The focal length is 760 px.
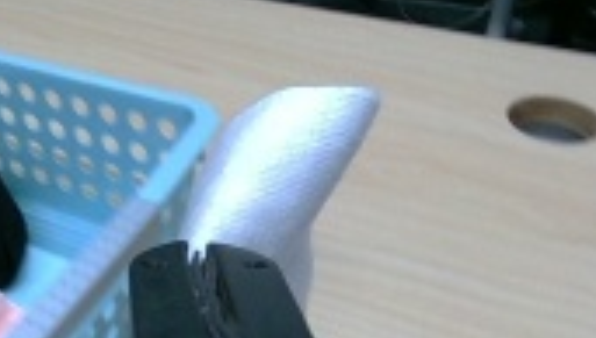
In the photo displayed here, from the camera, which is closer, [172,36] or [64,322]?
[64,322]

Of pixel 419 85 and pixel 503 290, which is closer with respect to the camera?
pixel 503 290

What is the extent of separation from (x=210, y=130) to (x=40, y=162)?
4.47 inches

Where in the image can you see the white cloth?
(280, 169)

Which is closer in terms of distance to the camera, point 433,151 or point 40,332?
point 40,332

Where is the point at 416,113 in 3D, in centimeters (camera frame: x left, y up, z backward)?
(-6.6, 3.1, -47.2)

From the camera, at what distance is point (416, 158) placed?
436 millimetres

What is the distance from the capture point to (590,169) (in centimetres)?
43.5

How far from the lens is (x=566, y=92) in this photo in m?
0.50

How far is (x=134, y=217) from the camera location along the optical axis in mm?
253

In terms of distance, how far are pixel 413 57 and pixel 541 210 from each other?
0.522 ft

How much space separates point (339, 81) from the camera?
500 millimetres

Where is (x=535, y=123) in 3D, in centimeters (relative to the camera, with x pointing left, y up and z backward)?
(-13.5, 2.4, -49.1)

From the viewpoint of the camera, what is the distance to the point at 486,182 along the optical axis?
0.42 metres

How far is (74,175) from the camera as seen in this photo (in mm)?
357

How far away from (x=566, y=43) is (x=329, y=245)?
2.830 ft

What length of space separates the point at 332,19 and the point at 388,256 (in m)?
0.24

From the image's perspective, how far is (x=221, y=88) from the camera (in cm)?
48.8
